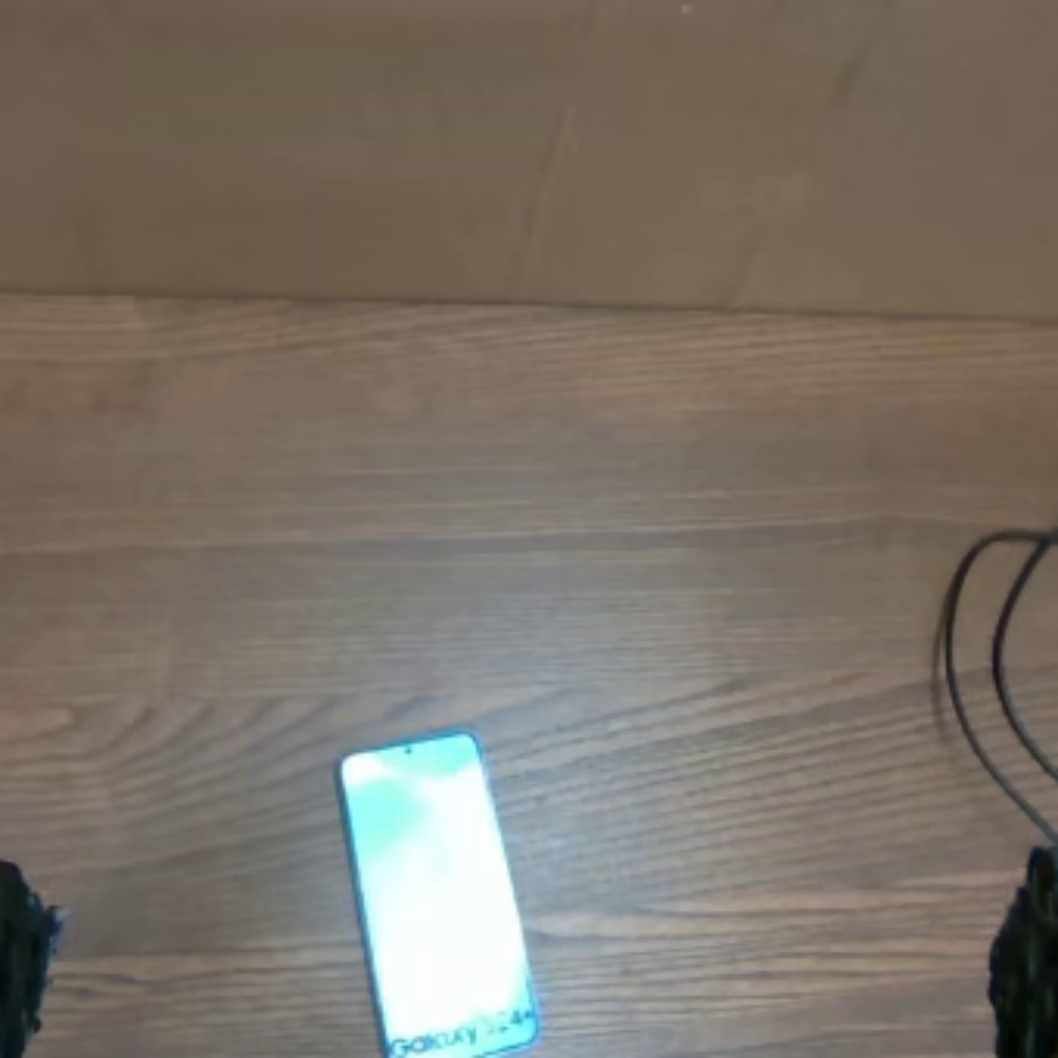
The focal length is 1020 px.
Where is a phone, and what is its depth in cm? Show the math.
Pixel: (430, 875)
Edge pixels: (362, 917), (513, 890)
Span in pixels = sqrt((513 - 362)^2 + (917 - 890)^2) = 153 px
True span: about 7.6 cm
Depth = focal length * true span / span in pixels = 1020 * 7.6 / 153 = 50.7 cm
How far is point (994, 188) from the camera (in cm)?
60.6
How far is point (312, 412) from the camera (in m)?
0.608
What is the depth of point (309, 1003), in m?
0.489
